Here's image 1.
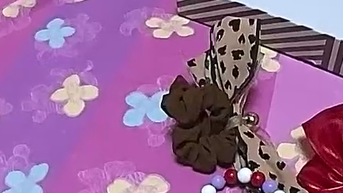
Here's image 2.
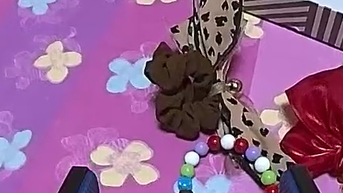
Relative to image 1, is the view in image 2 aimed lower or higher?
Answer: lower
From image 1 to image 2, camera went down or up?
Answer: down
